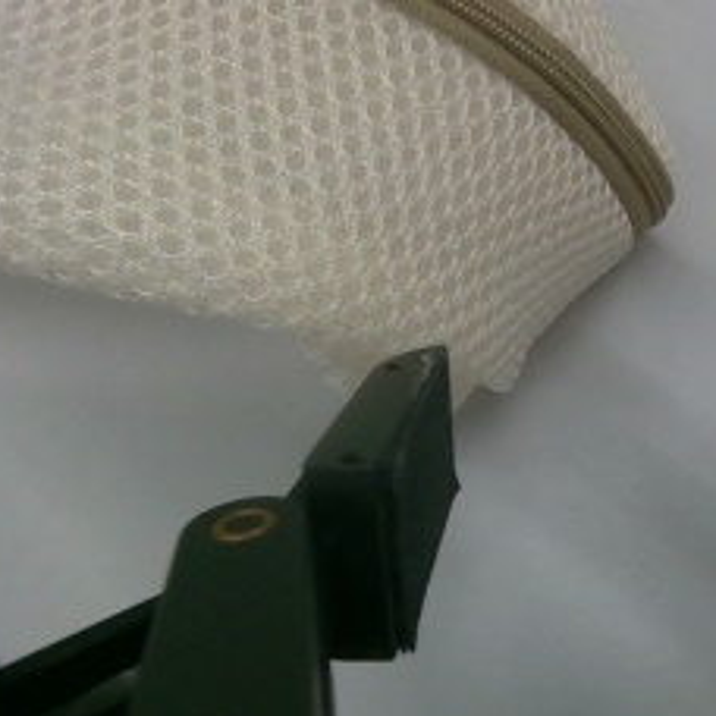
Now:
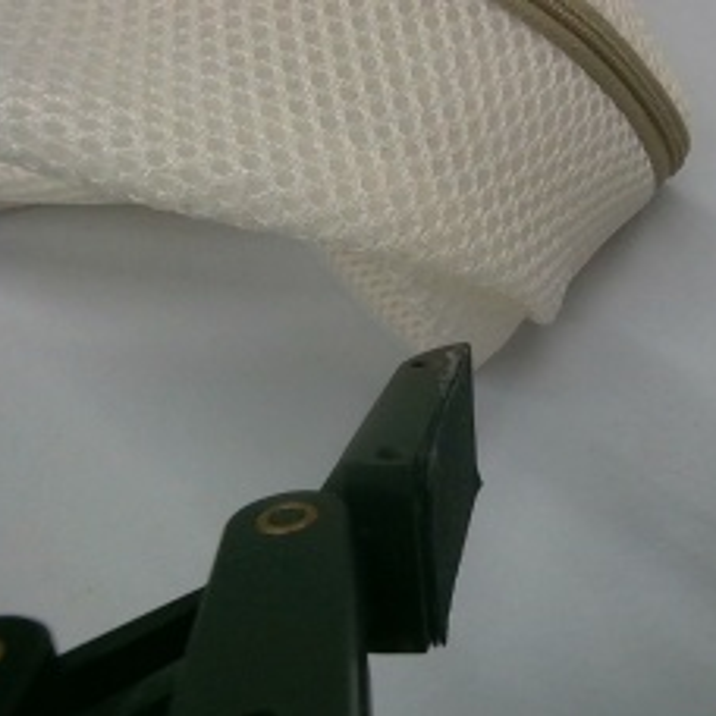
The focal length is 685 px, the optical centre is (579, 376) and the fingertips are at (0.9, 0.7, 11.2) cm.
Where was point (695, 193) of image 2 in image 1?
[681, 241]
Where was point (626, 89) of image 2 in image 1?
[599, 137]
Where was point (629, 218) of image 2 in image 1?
[604, 271]
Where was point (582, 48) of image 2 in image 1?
[548, 91]
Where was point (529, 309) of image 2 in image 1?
[476, 380]
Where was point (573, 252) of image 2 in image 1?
[532, 317]
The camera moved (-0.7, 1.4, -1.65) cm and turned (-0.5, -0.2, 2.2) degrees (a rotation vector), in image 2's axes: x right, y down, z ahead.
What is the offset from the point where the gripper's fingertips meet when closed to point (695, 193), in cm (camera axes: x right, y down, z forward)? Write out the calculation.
In image 1: (681, 241)
Lens distortion: small
Corrected for the turn = (681, 241) rotated by (0.5, 0.2, -2.2) degrees = (678, 231)
Shift in y = 231 − 193 = 38 px
Pixels from centre = 231 − 376 = -145 px
Depth = (focal length × move down − pixels from centre × move ahead) ÷ shift = (685 × 1.4 − (-145) × (-1.65)) ÷ 38 = (959 − 239.25) ÷ 38 = 719.75 ÷ 38 = 18.9 cm
Right of the camera = (x − centre x) × depth ÷ focal length = (695 − 579) × 18.9 ÷ 685 = 3.2 cm
Down from the camera = (y − centre y) × depth ÷ focal length = (193 − 376) × 18.9 ÷ 685 = -5.0 cm
From the fingertips = (right, down, depth) − fingertips = (3.2, -5.0, 18.9) − (0.9, 0.7, 11.2) = (2.3, -5.7, 7.7) cm
Between the fingers? no
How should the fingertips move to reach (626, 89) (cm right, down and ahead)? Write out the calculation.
In image 1: (599, 137)
Lens distortion: small
Corrected for the turn = (599, 137) rotated by (0.5, 0.2, -2.2) degrees = (592, 130)
Shift in y = 130 − 89 = 41 px
Pixels from centre = 130 − 376 = -246 px
Depth = (focal length × move down − pixels from centre × move ahead) ÷ shift = (685 × 1.4 − (-246) × (-1.65)) ÷ 41 = (959 − 405.9) ÷ 41 = 553.1 ÷ 41 = 13.5 cm
Right of the camera = (x − centre x) × depth ÷ focal length = (626 − 579) × 13.5 ÷ 685 = 0.9 cm
Down from the camera = (y − centre y) × depth ÷ focal length = (89 − 376) × 13.5 ÷ 685 = -5.7 cm
From the fingertips = (right, down, depth) − fingertips = (0.9, -5.7, 13.5) − (0.9, 0.7, 11.2) = (0.0, -6.4, 2.3) cm
Between the fingers? no
